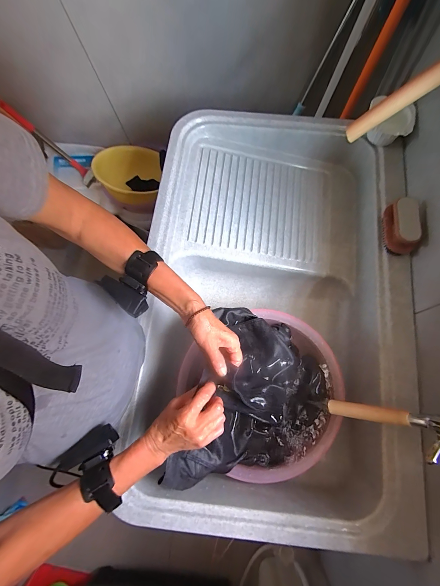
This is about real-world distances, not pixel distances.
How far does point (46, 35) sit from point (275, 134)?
32.47 inches

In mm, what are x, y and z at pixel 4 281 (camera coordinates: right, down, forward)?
(-166, -6, 208)

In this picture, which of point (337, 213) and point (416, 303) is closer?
point (416, 303)

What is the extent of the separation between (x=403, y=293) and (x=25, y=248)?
593mm

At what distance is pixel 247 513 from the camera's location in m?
0.36

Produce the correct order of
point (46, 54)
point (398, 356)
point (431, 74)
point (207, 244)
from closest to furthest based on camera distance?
point (431, 74) → point (398, 356) → point (207, 244) → point (46, 54)

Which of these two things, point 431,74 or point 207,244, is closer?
point 431,74

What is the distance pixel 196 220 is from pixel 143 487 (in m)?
0.57

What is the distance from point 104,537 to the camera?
1132mm

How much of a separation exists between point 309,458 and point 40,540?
16.81 inches

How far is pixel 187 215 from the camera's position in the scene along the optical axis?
0.61 metres

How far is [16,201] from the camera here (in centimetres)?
25.9

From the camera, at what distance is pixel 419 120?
54.0 centimetres

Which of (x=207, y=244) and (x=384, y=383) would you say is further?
(x=207, y=244)

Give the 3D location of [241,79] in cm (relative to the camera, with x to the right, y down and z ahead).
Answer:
(10.1, -86.7, 111.9)

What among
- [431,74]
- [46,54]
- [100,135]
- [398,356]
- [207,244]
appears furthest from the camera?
[100,135]

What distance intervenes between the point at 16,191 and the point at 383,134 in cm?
68.0

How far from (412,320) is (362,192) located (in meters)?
0.35

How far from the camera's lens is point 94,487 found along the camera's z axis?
11.51 inches

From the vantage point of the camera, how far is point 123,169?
106.2 centimetres

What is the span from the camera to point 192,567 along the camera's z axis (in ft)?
3.24

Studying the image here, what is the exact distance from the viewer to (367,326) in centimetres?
48.6

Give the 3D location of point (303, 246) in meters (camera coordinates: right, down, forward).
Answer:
(0.218, -0.111, 0.620)
